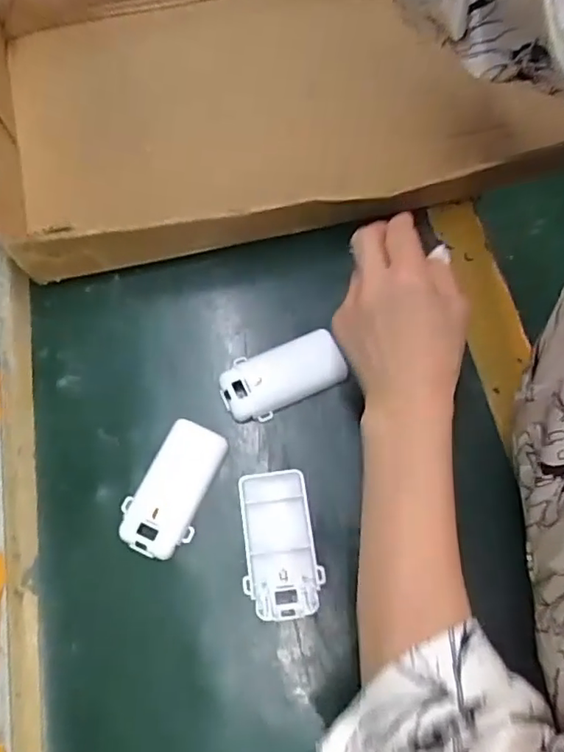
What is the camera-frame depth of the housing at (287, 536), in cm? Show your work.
Opposite edges: (271, 471), (290, 620)
Real span parallel to the image plane ≈ 10.1 cm
Span in the image = √((290 − 271)² + (620 − 471)²) = 150 px
Focal length ≈ 580 px
Depth = focal length × real span ÷ span in the image = 580 × 10.1 ÷ 150 = 39.1 cm
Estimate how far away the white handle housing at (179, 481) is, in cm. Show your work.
Opposite edges: (202, 426), (142, 555)
Real span parallel to the image plane ≈ 9.9 cm
Span in the image = √((202 − 142)² + (555 − 426)²) = 142 px
Depth = focal length × real span ÷ span in the image = 580 × 9.9 ÷ 142 = 40.4 cm
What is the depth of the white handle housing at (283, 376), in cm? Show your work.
Opposite edges: (224, 404), (339, 348)
Real span parallel to the image plane ≈ 9.6 cm
Span in the image = √((339 − 224)² + (404 − 348)²) = 128 px
Depth = focal length × real span ÷ span in the image = 580 × 9.6 ÷ 128 = 43.5 cm
